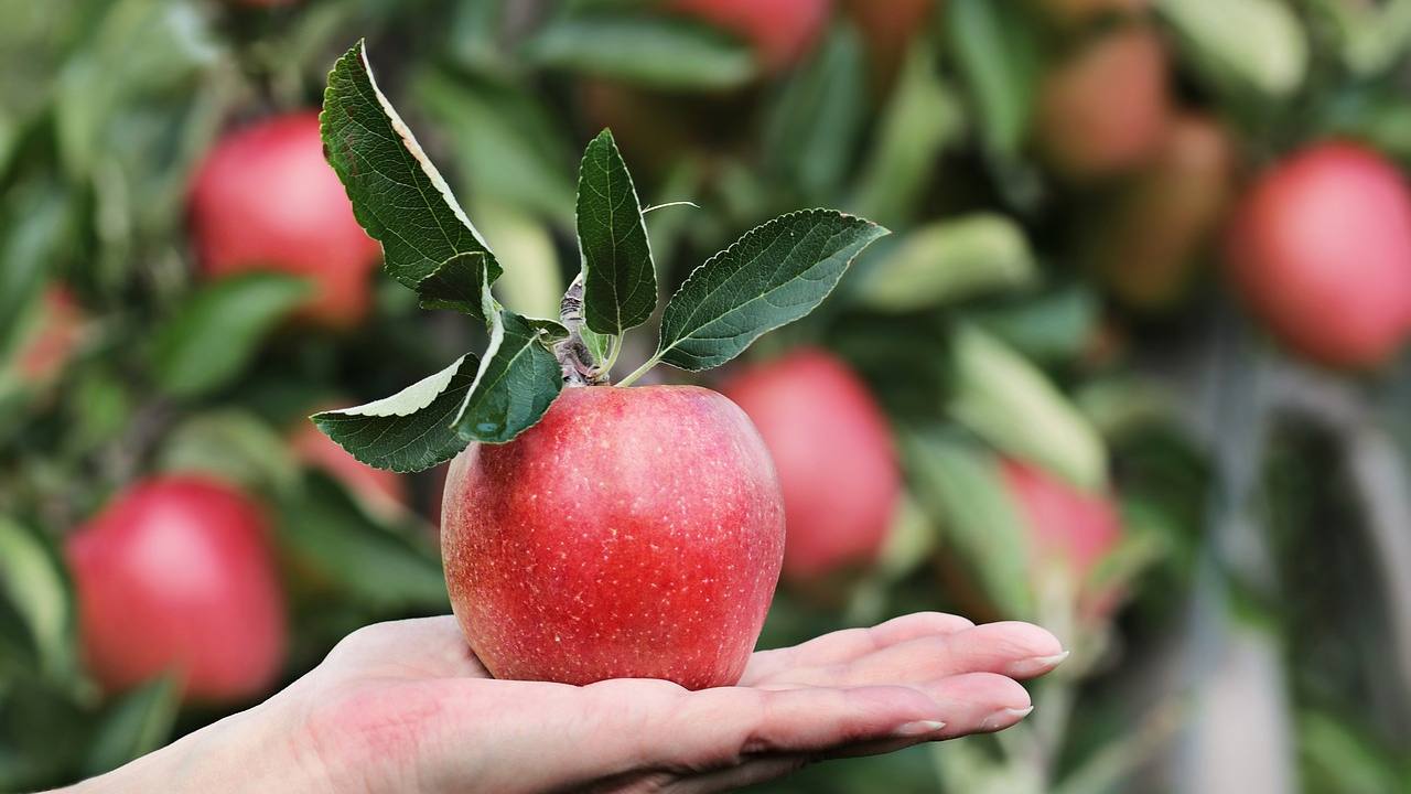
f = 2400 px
How wide does the hand have to open to take the red apple at (617, 538)? Answer: roughly 7.6 cm
Estimate depth: the red apple at (617, 538). Answer: roughly 52.8 cm
Can you estimate how long the blurred apple on tree at (822, 460) is? Answer: roughly 8.0 cm
